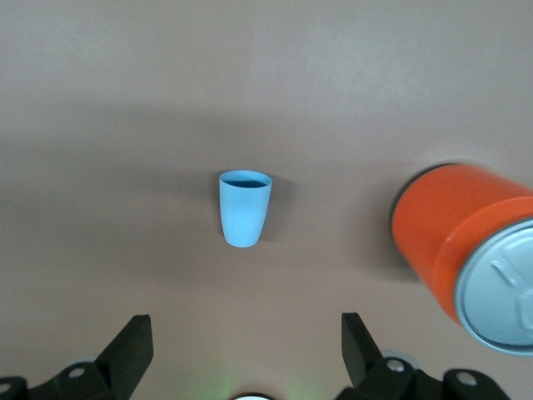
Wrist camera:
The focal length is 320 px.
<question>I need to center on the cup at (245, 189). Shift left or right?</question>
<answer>That's left.</answer>
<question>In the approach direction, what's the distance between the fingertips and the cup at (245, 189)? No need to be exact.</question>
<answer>It's 30 cm.</answer>
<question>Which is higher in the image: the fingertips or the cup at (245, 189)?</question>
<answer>The cup at (245, 189) is higher in the image.</answer>
